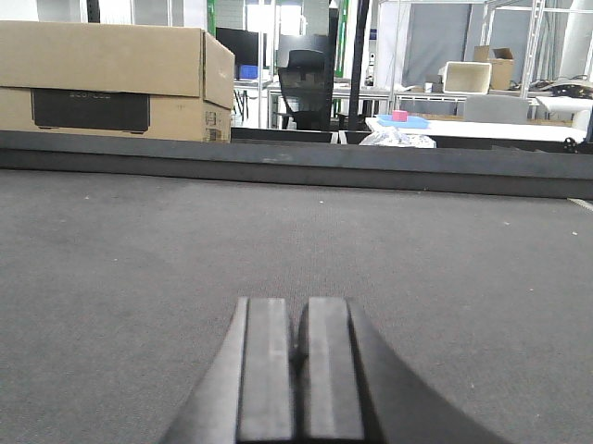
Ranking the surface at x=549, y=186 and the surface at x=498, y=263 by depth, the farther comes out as the surface at x=549, y=186.
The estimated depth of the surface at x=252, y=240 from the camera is 630 millimeters.
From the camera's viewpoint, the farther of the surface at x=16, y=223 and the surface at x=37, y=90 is the surface at x=37, y=90.
